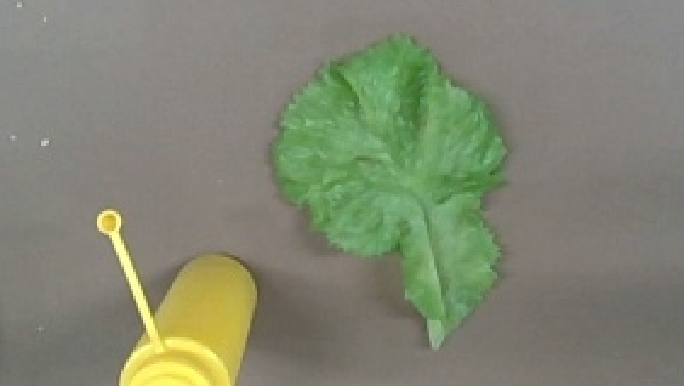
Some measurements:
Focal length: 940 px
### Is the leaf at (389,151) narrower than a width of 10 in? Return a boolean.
true

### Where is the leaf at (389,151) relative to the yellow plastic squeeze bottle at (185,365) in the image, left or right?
right

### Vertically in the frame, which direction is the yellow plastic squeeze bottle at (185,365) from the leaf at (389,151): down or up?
down

